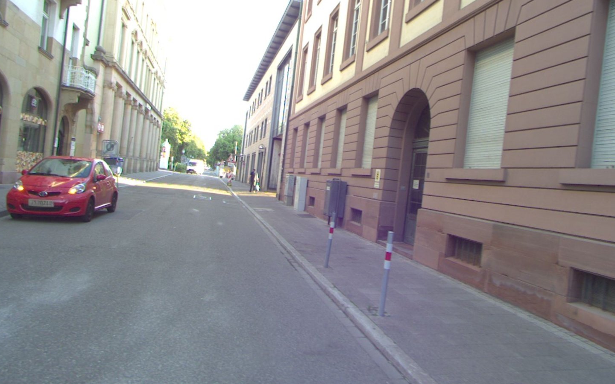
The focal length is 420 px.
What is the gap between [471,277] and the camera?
7038mm

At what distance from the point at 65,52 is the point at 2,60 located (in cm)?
582

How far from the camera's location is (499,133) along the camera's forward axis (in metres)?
7.11

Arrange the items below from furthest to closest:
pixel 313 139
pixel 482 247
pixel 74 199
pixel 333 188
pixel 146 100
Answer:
pixel 146 100 > pixel 313 139 > pixel 333 188 > pixel 74 199 > pixel 482 247

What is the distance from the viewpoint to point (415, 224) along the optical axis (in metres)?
10.5

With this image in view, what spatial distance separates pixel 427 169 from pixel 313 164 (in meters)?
8.73

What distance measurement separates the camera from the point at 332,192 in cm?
1346

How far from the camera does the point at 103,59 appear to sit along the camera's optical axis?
25.9 meters

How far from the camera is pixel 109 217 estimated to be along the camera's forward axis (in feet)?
35.2

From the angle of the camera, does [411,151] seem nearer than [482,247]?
No

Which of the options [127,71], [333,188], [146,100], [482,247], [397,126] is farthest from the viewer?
[146,100]

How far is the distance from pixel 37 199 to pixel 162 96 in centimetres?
5201

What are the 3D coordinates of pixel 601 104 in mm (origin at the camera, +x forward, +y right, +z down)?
(5325, 3672, -1053)

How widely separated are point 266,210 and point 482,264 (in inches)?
502

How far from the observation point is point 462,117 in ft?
25.9

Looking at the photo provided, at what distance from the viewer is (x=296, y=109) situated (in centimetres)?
2377

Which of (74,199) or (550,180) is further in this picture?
(74,199)

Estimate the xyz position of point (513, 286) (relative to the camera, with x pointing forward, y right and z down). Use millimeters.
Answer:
(6098, 2944, 1304)

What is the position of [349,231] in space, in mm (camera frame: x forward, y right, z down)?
(12992, 1276, 1152)

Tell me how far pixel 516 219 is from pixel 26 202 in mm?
8958

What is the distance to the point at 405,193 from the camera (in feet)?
36.0

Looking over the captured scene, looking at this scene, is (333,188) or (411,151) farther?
(333,188)

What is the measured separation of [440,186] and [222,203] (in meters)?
13.6
